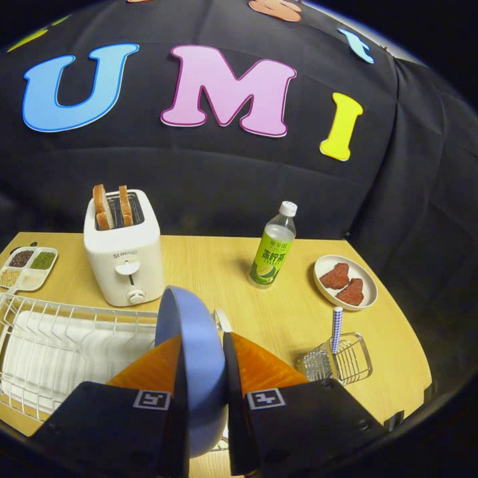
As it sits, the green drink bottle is 20.6 cm tall.
